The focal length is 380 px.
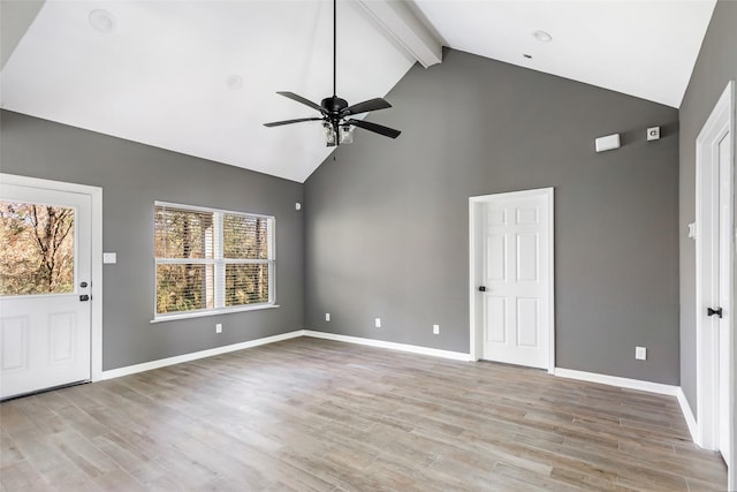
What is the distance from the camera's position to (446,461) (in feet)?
8.05

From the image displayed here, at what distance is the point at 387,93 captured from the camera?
5582 mm

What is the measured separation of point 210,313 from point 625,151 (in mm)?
5314

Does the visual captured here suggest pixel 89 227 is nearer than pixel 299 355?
Yes

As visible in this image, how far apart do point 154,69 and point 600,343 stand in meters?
5.38

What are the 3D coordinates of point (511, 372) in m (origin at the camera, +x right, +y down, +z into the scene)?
(1.64, 1.45, 4.30)

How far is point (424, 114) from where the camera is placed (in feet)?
17.1

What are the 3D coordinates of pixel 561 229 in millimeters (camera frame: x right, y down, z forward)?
(2137, -179, 4172)

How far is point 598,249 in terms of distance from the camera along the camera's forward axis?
3.95m

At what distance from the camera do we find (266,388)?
12.6 ft

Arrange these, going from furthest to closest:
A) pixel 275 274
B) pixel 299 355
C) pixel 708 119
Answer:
1. pixel 275 274
2. pixel 299 355
3. pixel 708 119

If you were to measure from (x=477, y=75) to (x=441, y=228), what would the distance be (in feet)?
6.49

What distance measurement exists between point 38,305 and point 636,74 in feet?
19.8

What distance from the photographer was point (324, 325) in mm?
6305

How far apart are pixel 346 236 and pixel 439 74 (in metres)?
2.72

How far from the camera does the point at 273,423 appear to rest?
3.03 meters

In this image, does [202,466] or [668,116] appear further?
[668,116]

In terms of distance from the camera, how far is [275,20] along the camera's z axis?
12.7 ft

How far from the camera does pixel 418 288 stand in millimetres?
5285

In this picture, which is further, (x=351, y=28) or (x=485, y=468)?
(x=351, y=28)

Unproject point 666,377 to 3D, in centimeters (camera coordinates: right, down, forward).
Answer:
(285, 126, 360)

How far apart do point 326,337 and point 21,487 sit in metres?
4.25

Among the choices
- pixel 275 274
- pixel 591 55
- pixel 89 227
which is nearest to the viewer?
pixel 591 55
